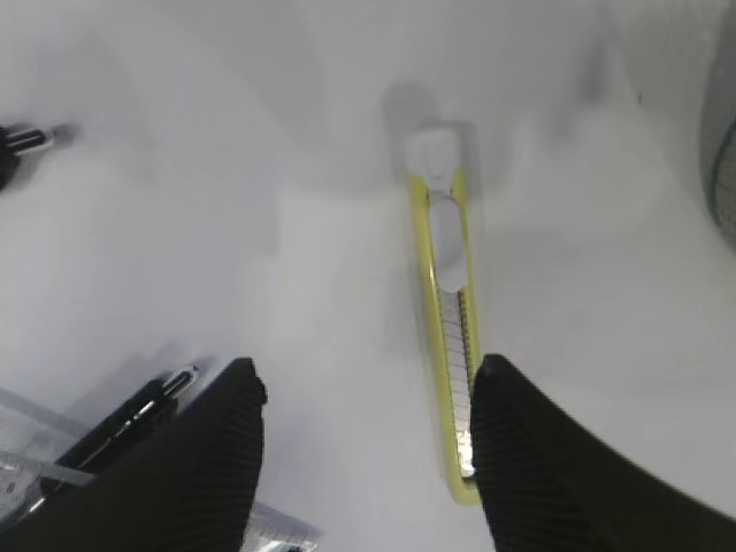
Taking its longest dimension, the yellow utility knife measures about 12cm.
Judging by eye, the yellow utility knife is 15cm from the camera.
